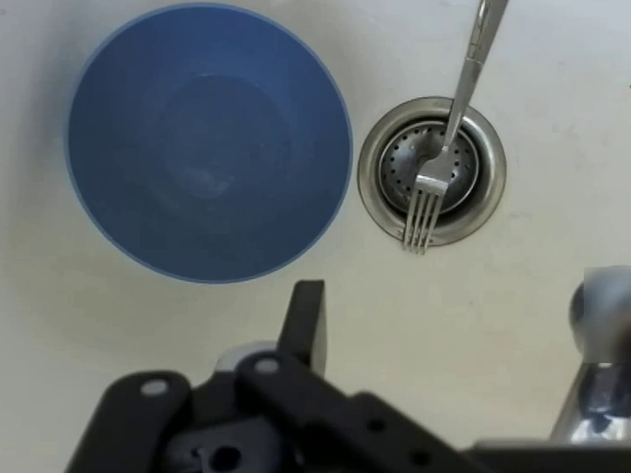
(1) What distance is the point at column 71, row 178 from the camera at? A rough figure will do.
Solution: 39 centimeters.
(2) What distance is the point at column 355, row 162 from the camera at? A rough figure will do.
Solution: 47 centimeters.
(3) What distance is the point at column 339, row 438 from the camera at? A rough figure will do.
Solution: 9 centimeters.
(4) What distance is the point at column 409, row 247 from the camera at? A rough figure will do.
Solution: 48 centimeters.
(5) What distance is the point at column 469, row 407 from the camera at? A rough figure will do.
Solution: 49 centimeters.
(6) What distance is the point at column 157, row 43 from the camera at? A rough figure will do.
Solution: 40 centimeters.
